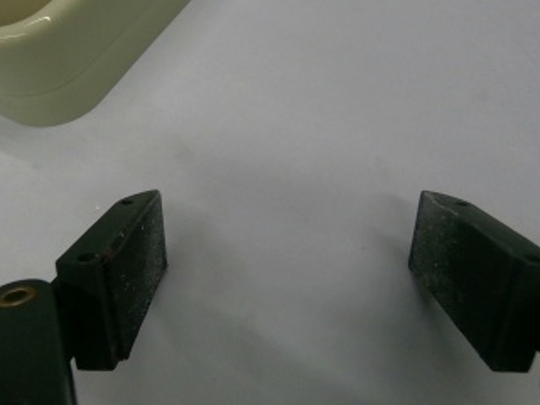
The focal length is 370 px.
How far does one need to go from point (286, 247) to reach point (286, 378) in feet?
0.114

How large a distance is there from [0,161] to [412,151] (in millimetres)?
137

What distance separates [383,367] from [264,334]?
31 millimetres

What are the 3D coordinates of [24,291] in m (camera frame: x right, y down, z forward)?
(-0.042, 0.015, 0.061)

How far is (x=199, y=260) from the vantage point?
0.104 meters

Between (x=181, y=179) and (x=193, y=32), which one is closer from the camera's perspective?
(x=181, y=179)

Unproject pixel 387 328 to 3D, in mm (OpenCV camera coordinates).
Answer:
(31, 33, 97)

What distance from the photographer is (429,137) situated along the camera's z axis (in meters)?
0.128

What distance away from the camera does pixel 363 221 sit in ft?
0.367

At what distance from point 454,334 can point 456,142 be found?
6.5 cm

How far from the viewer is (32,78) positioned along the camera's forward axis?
108mm

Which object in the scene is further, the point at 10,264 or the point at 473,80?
the point at 473,80

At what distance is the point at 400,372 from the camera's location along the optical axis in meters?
0.092

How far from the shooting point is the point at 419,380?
92mm

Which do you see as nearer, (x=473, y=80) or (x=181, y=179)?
(x=181, y=179)

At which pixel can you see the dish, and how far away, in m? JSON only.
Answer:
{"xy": [34, 58], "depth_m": 0.105}

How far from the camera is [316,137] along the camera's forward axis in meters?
0.126

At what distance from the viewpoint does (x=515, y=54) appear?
5.85 inches
